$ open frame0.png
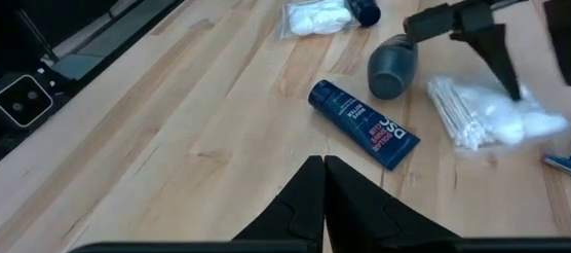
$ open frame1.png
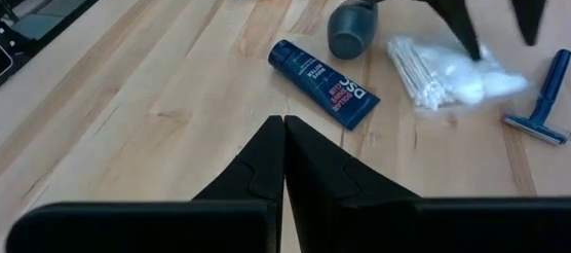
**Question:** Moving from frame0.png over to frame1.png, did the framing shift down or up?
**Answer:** down

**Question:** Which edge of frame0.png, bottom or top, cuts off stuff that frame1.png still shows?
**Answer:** bottom

